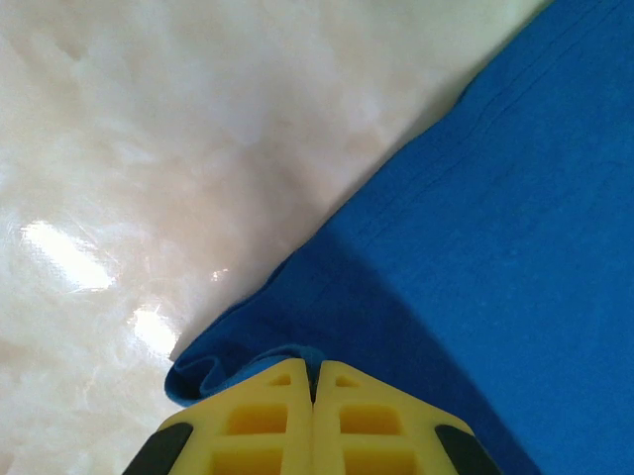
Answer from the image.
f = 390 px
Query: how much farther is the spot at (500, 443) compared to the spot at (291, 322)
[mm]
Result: 48 millimeters
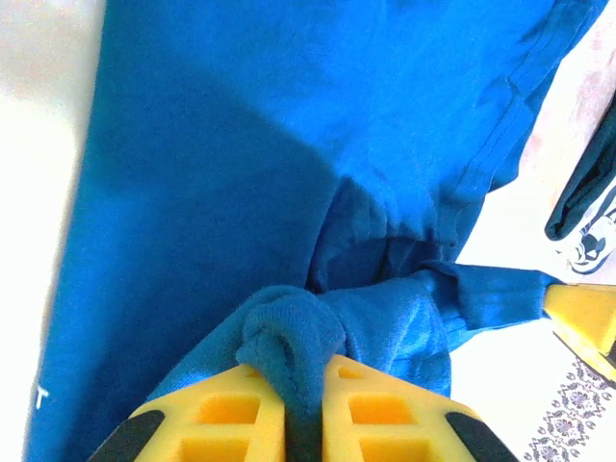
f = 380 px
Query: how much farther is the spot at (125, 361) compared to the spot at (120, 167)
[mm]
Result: 21 millimeters
